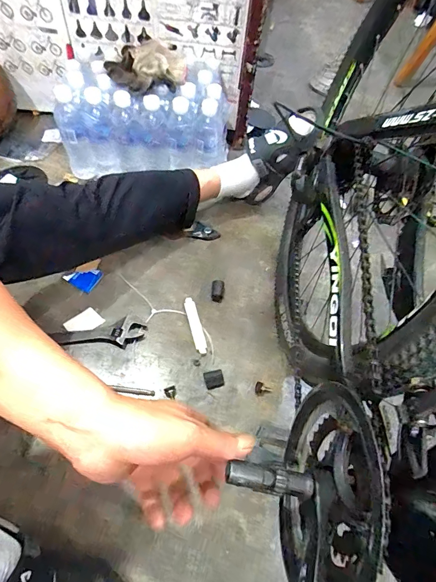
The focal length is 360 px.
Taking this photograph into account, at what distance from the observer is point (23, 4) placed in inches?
32.07

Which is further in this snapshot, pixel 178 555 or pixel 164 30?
pixel 164 30

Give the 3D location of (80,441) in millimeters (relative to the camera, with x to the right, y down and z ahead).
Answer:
(-102, 112, 265)

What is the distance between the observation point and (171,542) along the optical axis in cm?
51.8

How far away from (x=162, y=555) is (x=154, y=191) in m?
0.609

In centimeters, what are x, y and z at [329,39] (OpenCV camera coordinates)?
(46.0, -103.4, 146.7)

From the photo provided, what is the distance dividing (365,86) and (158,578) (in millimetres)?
1606

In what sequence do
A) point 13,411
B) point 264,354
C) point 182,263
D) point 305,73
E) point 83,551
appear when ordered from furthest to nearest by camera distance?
point 305,73 > point 182,263 > point 264,354 > point 83,551 > point 13,411

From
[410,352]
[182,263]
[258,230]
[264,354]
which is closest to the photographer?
[410,352]

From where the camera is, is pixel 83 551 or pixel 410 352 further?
pixel 83 551

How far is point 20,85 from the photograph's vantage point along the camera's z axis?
0.970 m

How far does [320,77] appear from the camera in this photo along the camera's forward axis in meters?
1.249

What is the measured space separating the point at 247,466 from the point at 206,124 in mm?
723

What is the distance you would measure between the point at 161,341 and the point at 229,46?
2.389 ft

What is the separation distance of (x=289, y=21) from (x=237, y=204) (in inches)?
47.85

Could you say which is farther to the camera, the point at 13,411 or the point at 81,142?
the point at 81,142

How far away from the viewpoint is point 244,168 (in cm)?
79.8

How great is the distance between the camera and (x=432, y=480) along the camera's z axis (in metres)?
0.257

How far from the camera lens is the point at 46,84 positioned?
3.162 ft

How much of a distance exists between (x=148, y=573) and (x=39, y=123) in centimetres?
113.9

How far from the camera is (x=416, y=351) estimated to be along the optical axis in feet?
0.965

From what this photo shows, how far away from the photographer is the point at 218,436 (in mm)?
295

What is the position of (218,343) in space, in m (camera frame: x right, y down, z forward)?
(0.001, 0.104, 0.705)
